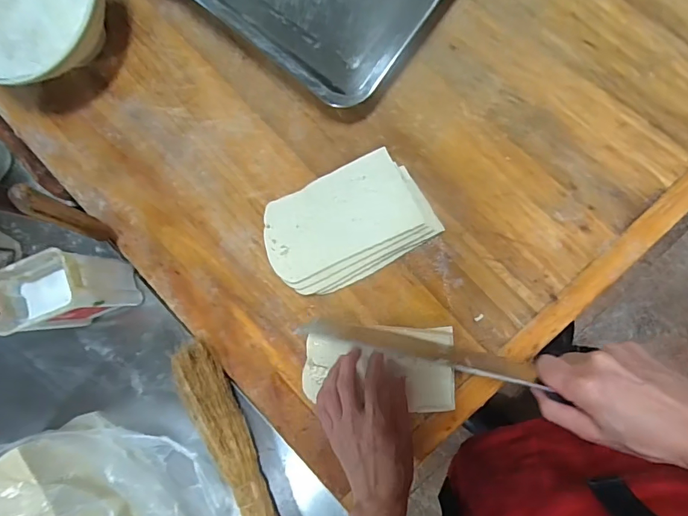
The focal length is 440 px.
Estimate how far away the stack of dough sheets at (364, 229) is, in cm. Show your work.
Edges: (269, 263), (419, 188)
True size ≈ 17.3 cm
Apparent size = √((419 − 269)² + (263 − 188)²) = 168 px
Distance = focal length × true size / apparent size = 440 × 17.3 / 168 = 45.3 cm
